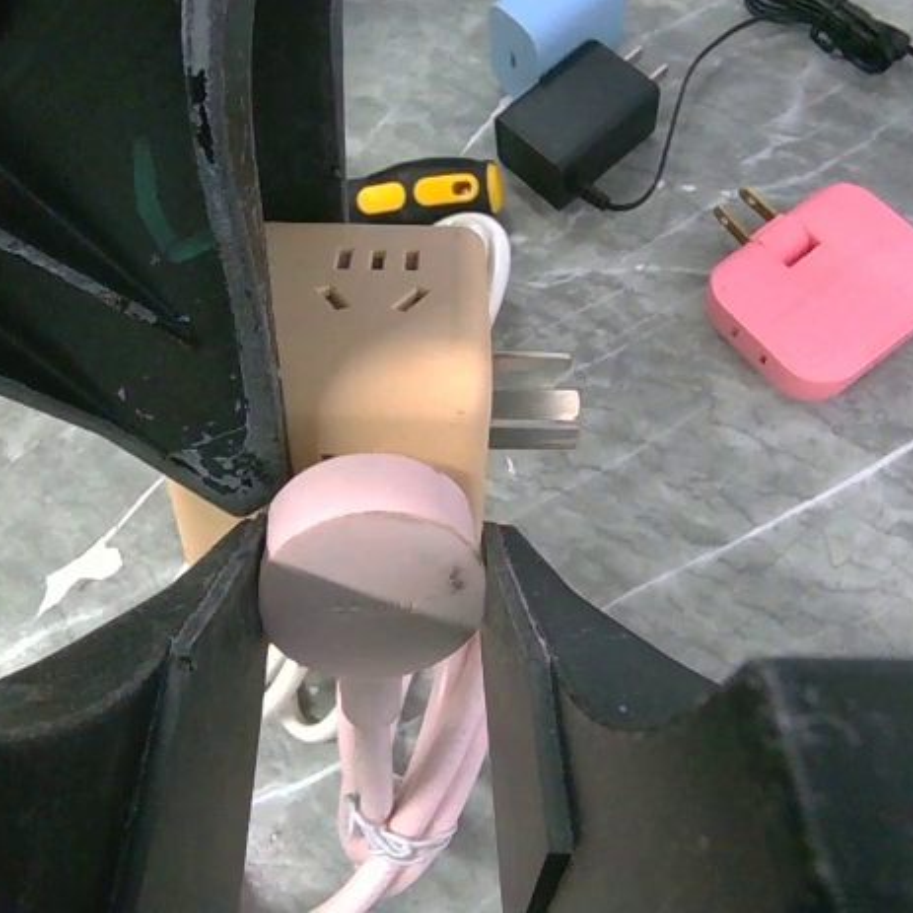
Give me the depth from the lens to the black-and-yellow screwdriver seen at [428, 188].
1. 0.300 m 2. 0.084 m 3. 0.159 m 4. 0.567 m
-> 1
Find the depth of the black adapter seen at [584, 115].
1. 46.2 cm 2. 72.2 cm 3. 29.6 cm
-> 3
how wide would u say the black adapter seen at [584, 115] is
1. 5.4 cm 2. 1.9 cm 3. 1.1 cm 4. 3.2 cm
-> 1
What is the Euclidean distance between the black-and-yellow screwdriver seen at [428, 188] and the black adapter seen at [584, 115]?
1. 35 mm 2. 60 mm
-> 2
